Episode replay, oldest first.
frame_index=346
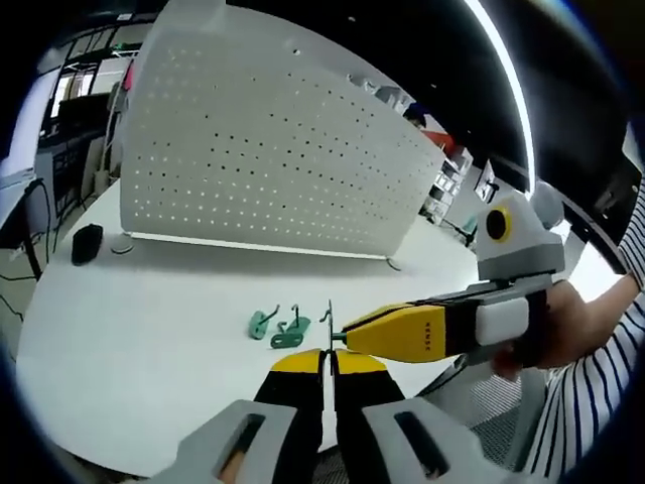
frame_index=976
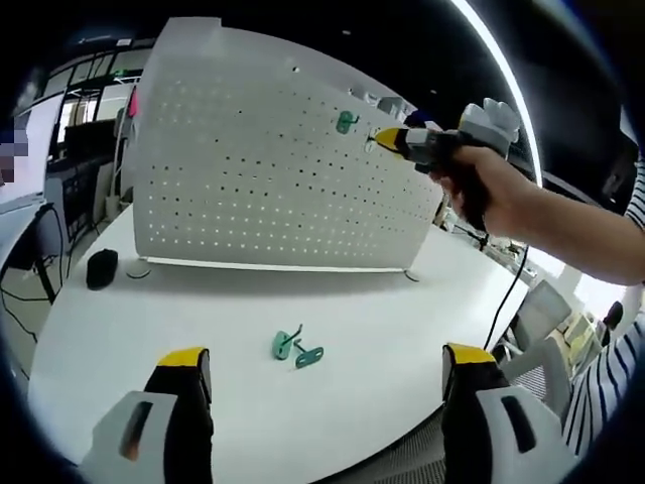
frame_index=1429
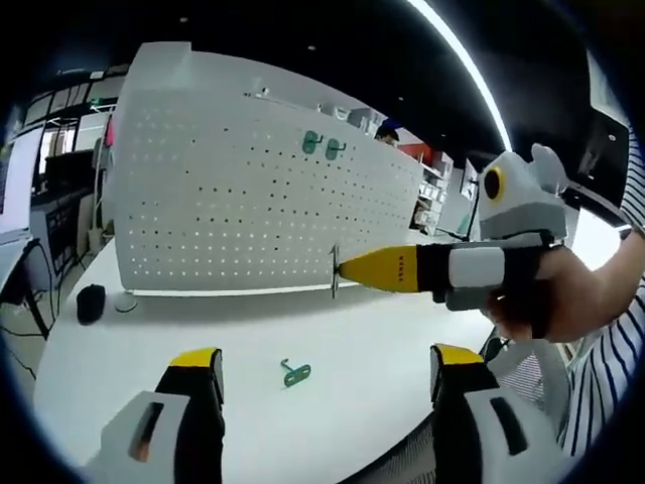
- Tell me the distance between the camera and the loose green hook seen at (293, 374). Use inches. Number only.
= 9.5
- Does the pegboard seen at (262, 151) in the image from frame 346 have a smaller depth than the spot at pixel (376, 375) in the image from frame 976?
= nope
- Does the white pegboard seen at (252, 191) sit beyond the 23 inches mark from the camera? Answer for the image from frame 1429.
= nope
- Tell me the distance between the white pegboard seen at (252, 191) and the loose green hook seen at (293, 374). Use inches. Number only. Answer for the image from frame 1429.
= 11.6
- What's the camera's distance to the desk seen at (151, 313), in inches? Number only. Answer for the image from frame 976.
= 8.8
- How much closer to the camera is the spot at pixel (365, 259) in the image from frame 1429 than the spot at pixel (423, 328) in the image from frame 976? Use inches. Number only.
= 10.7
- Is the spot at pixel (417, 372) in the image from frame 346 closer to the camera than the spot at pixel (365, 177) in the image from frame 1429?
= yep
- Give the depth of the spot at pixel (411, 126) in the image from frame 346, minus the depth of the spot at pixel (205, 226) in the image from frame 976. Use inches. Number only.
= 2.9
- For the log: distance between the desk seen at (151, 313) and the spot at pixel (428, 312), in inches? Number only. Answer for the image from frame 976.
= 21.8
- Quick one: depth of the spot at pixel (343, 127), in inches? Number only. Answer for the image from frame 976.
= 13.4
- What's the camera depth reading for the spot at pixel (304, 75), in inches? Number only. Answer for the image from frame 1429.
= 91.3
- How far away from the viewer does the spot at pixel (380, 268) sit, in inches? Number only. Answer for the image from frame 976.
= 23.3
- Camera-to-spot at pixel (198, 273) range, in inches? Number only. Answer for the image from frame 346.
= 11.9
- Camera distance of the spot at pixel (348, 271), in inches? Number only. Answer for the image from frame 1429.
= 4.9
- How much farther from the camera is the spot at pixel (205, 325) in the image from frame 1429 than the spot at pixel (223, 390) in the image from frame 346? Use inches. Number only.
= 4.9
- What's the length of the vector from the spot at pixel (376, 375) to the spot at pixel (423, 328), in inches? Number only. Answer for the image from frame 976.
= 7.3
